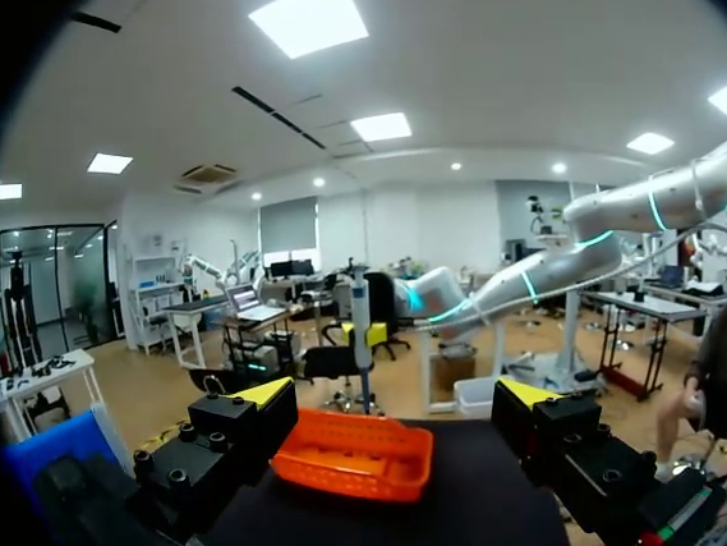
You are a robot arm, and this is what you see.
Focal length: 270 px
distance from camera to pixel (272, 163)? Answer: The camera is 3.62 meters from pixel (272, 163).
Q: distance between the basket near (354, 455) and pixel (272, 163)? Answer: roughly 3.96 meters
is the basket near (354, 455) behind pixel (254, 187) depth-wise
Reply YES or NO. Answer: NO.
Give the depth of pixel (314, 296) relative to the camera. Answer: Roughly 2.52 meters from the viewpoint.
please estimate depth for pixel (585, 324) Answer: It's about 3.02 meters away.
